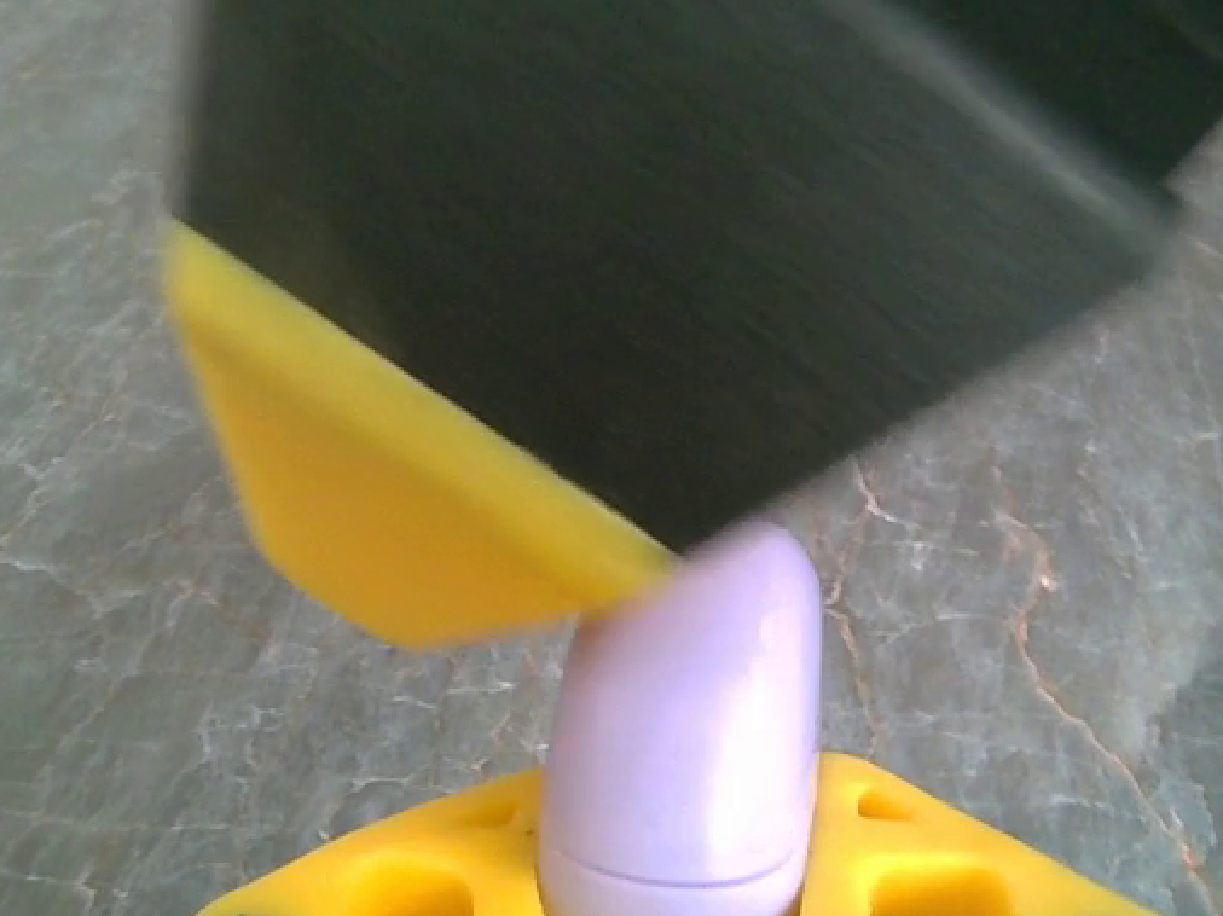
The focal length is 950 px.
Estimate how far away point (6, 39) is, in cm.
46.6
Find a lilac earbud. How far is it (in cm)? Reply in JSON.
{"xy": [680, 779], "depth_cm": 6.4}
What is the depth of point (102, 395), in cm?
33.8
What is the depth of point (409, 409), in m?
0.06
